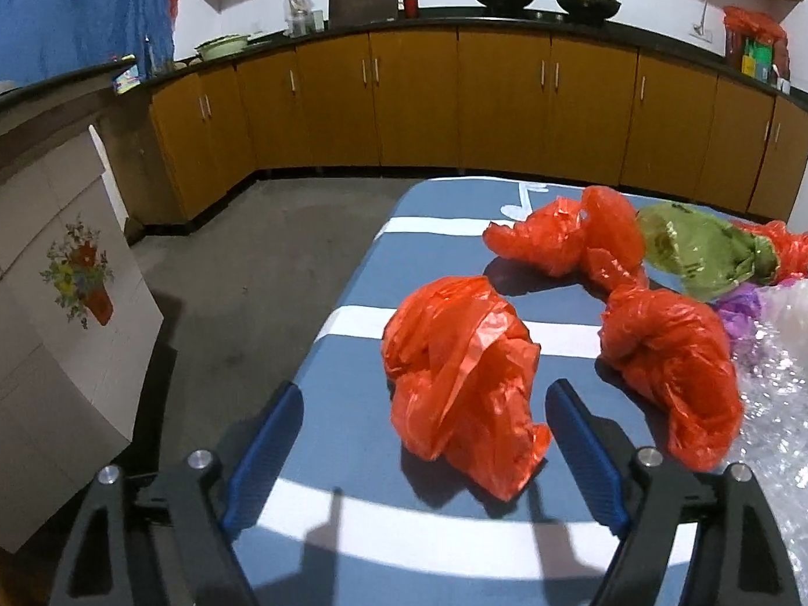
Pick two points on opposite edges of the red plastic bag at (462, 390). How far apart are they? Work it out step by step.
Real size ≈ 5.5 cm
Edges: (392, 399), (532, 382)
Apparent size = √((532 - 392)² + (399 - 382)²) = 141 px
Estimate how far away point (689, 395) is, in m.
0.14
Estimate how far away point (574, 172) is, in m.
1.44
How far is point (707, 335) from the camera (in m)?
0.13
